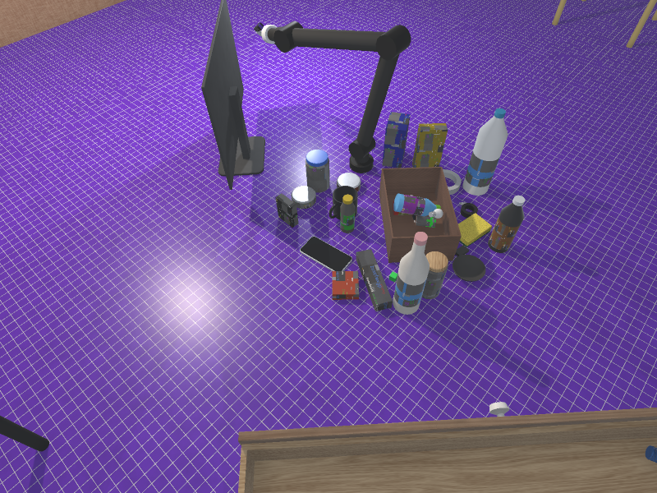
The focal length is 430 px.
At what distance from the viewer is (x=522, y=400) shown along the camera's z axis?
1.06 m

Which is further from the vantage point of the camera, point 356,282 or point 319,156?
point 319,156

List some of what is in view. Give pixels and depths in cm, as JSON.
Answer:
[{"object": "bottle", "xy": [486, 154], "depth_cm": 137.0}, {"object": "box", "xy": [374, 280], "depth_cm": 124.9}]

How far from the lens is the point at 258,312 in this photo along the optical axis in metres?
1.24

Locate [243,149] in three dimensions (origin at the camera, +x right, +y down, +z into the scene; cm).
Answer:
(-31.9, -36.2, 160.9)

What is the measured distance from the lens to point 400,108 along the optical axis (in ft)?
6.04

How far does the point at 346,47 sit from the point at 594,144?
42.49 inches

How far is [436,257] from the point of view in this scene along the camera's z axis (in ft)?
3.79

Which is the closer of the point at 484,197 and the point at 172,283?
the point at 172,283

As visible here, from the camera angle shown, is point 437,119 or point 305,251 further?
point 437,119

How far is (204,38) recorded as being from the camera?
7.464ft

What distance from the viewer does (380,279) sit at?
125.1 cm

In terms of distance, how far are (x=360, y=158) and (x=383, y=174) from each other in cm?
13.7

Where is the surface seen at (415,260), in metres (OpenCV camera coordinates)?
(0.214, 0.033, 1.052)

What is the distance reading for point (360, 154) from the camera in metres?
1.52

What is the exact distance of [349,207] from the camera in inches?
52.27

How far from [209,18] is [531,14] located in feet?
5.88

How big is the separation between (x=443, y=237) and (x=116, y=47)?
2019mm
